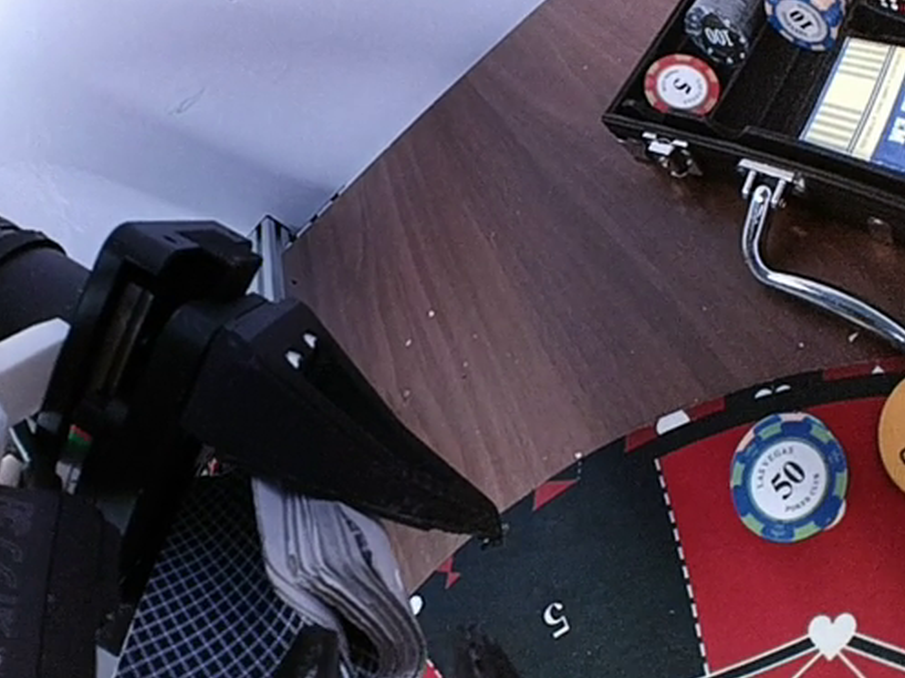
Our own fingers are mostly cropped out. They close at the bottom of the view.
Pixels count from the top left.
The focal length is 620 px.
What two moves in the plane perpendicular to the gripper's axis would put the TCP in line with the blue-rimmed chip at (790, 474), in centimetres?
Right 12.7 centimeters, down 2.3 centimeters

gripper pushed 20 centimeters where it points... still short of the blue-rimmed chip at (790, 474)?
No

